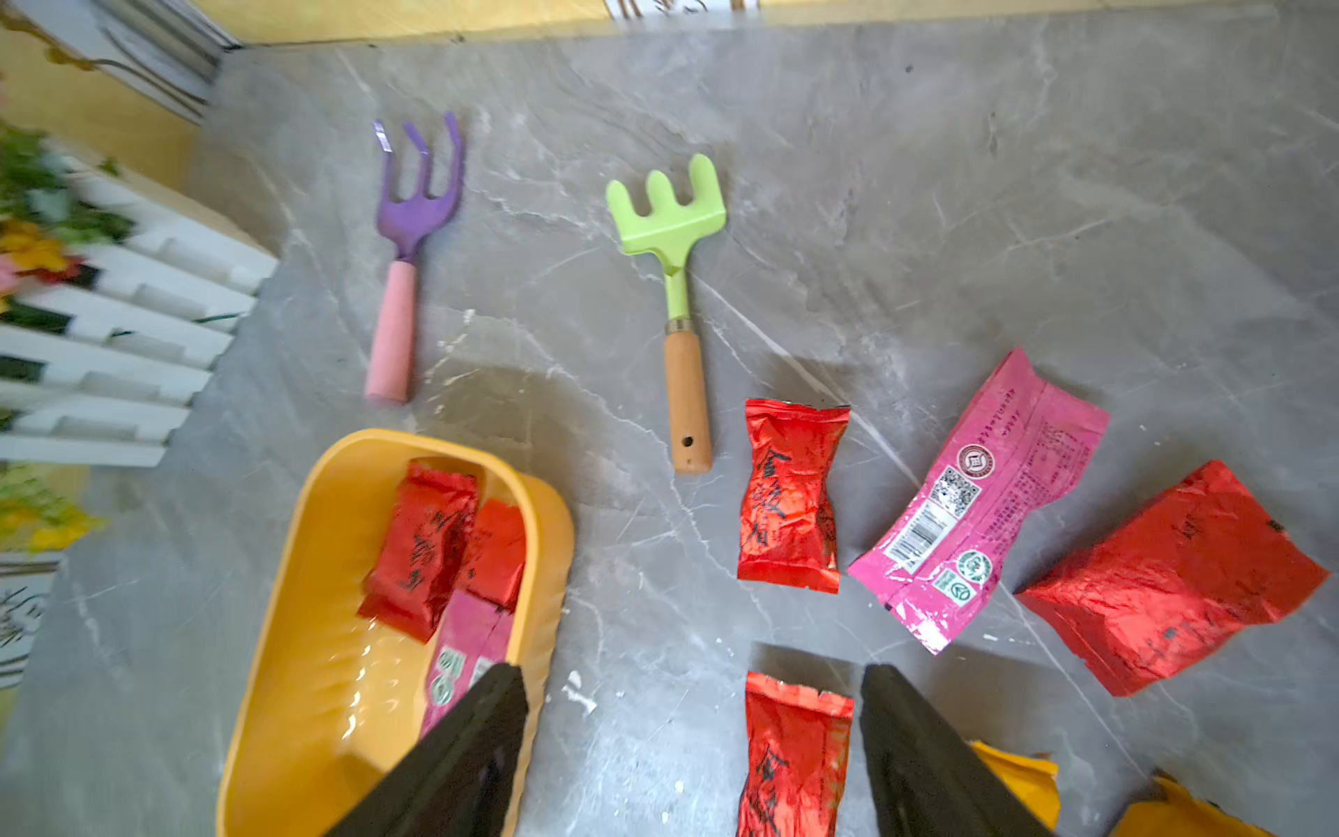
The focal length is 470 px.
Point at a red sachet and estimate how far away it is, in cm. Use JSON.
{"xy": [788, 524], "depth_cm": 23.8}
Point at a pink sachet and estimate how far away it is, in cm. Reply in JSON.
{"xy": [1011, 463], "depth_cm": 21.4}
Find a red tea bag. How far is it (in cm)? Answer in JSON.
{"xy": [406, 585], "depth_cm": 28.9}
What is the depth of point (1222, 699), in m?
0.212
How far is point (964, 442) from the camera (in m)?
0.221
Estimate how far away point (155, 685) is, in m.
0.374
